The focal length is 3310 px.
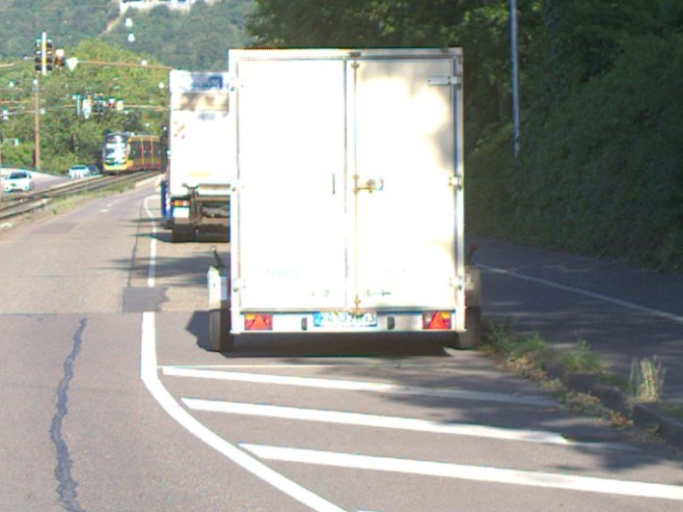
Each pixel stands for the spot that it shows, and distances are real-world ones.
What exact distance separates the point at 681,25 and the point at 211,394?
109ft

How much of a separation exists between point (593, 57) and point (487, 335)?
1109 inches

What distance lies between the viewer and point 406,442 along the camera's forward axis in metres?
19.1

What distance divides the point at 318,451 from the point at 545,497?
268cm

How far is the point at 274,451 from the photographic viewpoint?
18.3 m

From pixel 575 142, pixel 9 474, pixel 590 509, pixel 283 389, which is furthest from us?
pixel 575 142

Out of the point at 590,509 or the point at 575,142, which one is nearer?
the point at 590,509

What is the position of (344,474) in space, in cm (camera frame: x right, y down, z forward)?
(2, 112, 1704)

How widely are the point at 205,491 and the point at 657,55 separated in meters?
36.7

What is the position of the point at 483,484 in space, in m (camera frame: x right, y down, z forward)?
(0.70, 1.12, 16.42)

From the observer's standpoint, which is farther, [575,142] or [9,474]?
[575,142]

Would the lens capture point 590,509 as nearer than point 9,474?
Yes

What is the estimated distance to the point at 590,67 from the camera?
185ft

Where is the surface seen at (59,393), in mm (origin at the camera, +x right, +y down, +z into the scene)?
(-1964, 956, 22988)

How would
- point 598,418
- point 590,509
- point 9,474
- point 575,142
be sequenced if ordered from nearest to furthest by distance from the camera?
point 590,509, point 9,474, point 598,418, point 575,142

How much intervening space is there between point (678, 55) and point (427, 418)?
30000mm

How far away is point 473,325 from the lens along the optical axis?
27121 millimetres

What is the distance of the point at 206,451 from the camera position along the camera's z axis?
18.3 metres

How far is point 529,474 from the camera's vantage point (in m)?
17.0

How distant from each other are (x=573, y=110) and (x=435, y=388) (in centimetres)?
3286

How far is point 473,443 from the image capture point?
19090 millimetres

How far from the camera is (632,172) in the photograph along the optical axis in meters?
47.2

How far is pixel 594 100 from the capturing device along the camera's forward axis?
2185 inches
